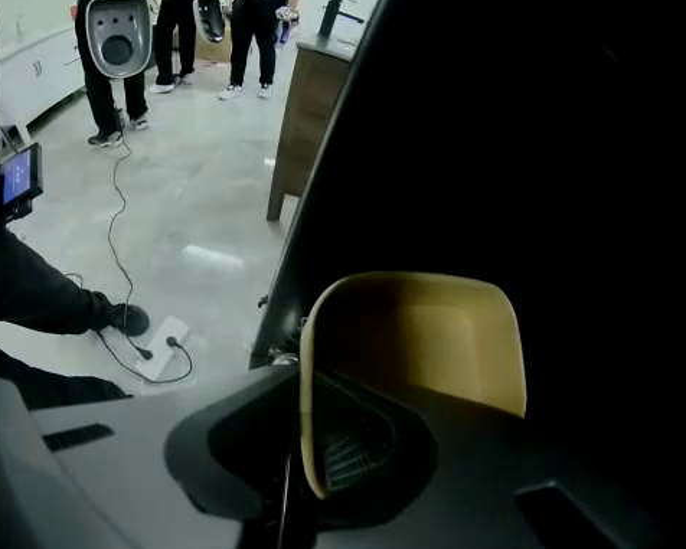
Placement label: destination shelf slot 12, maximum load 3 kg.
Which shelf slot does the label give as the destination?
The label gives shelf slot 12 as the destination.

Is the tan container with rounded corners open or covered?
Open

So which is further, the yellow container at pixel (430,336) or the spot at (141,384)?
The spot at (141,384).

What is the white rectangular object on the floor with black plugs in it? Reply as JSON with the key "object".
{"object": "power strip"}

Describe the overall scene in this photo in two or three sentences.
A wrist or gripper camera looks down on a room with a pale, shiny floor, with a tan, rounded container near the gripper and a large dark area on the right. Several people in dark trousers stand or sit around the left and top of the view, and a cable runs across the floor to a white power strip. Cabinets are visible in the background.

